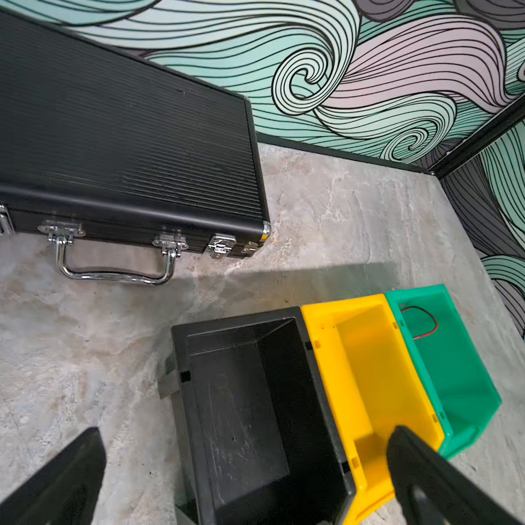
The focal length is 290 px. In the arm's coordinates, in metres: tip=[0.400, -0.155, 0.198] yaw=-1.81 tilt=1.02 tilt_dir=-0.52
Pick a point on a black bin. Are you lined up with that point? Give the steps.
Black bin: at (264, 462)
Where the gripper would land if it went straight down: (148, 441)
Gap right in the image ~ 0.108 m
Gap up in the image ~ -0.016 m
Image right, in the arm's axes = (cos(yaw), sin(yaw)) = (cos(-1.81), sin(-1.81)) = (-0.237, -0.972)
Image up, in the arm's axes = (-sin(yaw), cos(yaw)) = (0.972, -0.237)
Move = gap right * image right + gap up * image up = 0.108 * (-0.237, -0.972) + (-0.016) * (0.972, -0.237) = (-0.041, -0.101) m
New position = tip + move = (0.400, -0.155) + (-0.041, -0.101) = (0.359, -0.256) m
Distance to move = sqrt((-0.041)**2 + (-0.101)**2) = 0.109 m
Lined up (within 0.02 m)? 0.109 >= 0.02, so no
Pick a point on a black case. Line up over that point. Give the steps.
Black case: at (51, 126)
Where the gripper would land if it went straight down: (148, 441)
Gap right in the image ~ -0.125 m
Gap up in the image ~ 0.224 m
Image right, in the arm's axes = (cos(yaw), sin(yaw)) = (cos(-1.81), sin(-1.81)) = (-0.237, -0.972)
Image up, in the arm's axes = (-sin(yaw), cos(yaw)) = (0.972, -0.237)
Move = gap right * image right + gap up * image up = -0.125 * (-0.237, -0.972) + 0.224 * (0.972, -0.237) = (0.247, 0.068) m
New position = tip + move = (0.400, -0.155) + (0.247, 0.068) = (0.647, -0.087) m
Distance to move = sqrt(0.247**2 + 0.068**2) = 0.256 m
Lined up to begin with (within 0.02 m)? 0.256 >= 0.02, so no
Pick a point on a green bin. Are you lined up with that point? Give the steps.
Green bin: at (454, 376)
Where the gripper would land if it went straight down: (148, 441)
Gap right in the image ~ 0.361 m
Gap up in the image ~ 0.065 m
Image right, in the arm's axes = (cos(yaw), sin(yaw)) = (cos(-1.81), sin(-1.81)) = (-0.237, -0.972)
Image up, in the arm's axes = (-sin(yaw), cos(yaw)) = (0.972, -0.237)
Move = gap right * image right + gap up * image up = 0.361 * (-0.237, -0.972) + 0.065 * (0.972, -0.237) = (-0.022, -0.366) m
New position = tip + move = (0.400, -0.155) + (-0.022, -0.366) = (0.378, -0.521) m
Distance to move = sqrt((-0.022)**2 + (-0.366)**2) = 0.367 m
Lined up (within 0.02 m)? 0.367 >= 0.02, so no
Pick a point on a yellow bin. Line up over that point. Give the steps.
Yellow bin: at (375, 390)
Where the gripper would land if it went straight down: (148, 441)
Gap right in the image ~ 0.240 m
Gap up in the image ~ 0.046 m
Image right, in the arm's axes = (cos(yaw), sin(yaw)) = (cos(-1.81), sin(-1.81)) = (-0.237, -0.972)
Image up, in the arm's axes = (-sin(yaw), cos(yaw)) = (0.972, -0.237)
Move = gap right * image right + gap up * image up = 0.240 * (-0.237, -0.972) + 0.046 * (0.972, -0.237) = (-0.012, -0.244) m
New position = tip + move = (0.400, -0.155) + (-0.012, -0.244) = (0.388, -0.399) m
Distance to move = sqrt((-0.012)**2 + (-0.244)**2) = 0.244 m
Lined up to begin with (within 0.02 m)? 0.244 >= 0.02, so no
